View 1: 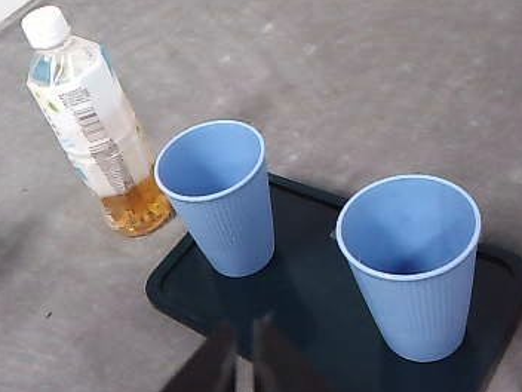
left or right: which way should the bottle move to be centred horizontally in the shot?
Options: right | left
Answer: right
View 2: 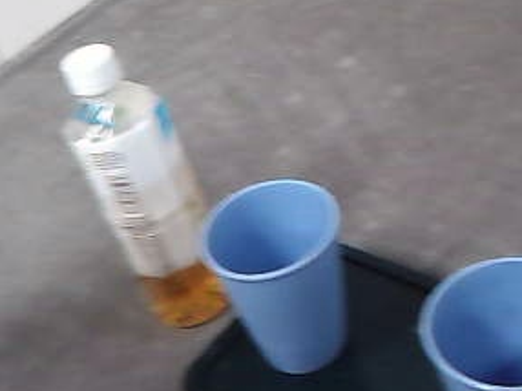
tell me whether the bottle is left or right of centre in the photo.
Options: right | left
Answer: left
